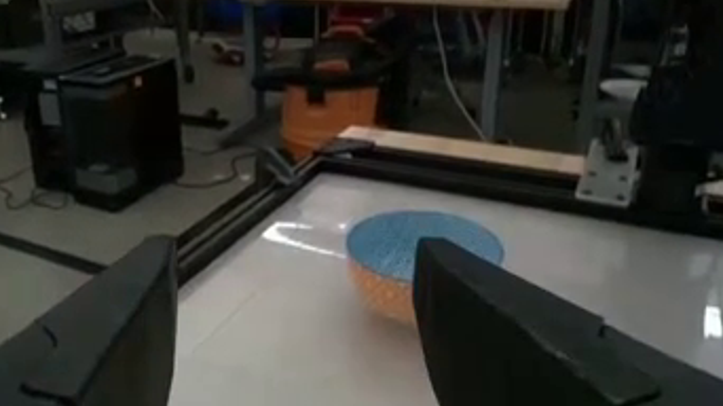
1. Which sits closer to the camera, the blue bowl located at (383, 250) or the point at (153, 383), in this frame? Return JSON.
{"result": "point at (153, 383)"}
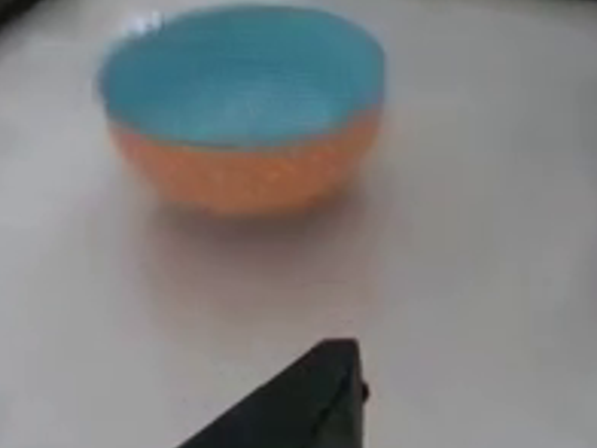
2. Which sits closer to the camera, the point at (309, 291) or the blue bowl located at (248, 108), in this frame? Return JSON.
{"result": "point at (309, 291)"}
